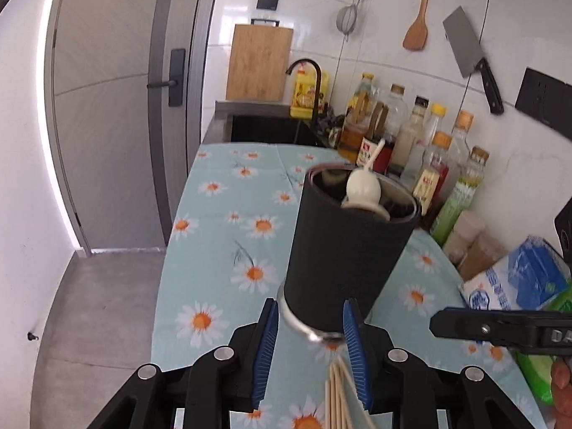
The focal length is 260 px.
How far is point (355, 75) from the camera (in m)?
0.857
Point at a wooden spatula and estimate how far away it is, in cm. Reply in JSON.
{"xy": [416, 35], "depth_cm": 49.1}
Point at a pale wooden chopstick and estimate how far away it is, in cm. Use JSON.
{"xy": [342, 363], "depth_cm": 25.7}
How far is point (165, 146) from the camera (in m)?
1.064
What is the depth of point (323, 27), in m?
0.857
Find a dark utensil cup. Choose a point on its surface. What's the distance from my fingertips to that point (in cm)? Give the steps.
Where the fingertips would meet: at (312, 309), depth ≈ 13.1 cm
Dark utensil cup: at (344, 252), depth ≈ 20.2 cm
Ahead = object depth - fingertip depth = 20.2 - 13.1 = 7.1 cm
Right of the fingertips ≈ 2.5 cm
Down from the fingertips ≈ -2.7 cm
Distance = sqrt(ahead^2 + right^2 + down^2) = sqrt(7.1^2 + 2.5^2 + (-2.7)^2) = 8.0 cm
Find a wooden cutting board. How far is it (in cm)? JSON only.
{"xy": [261, 48], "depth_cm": 86.1}
